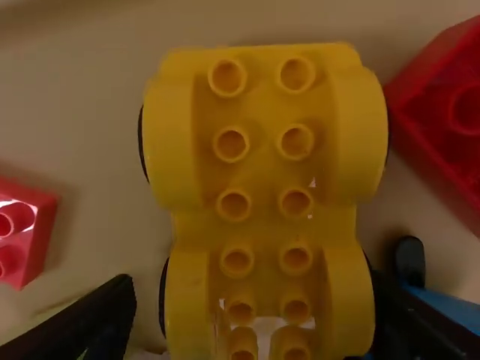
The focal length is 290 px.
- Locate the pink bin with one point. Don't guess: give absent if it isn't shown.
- absent
- lateral delta fingertips to the smaller red block located at [23, 232]
Report lengths in meters. Don't guess: give absent if it isn't shown.
- 0.075 m to the left.
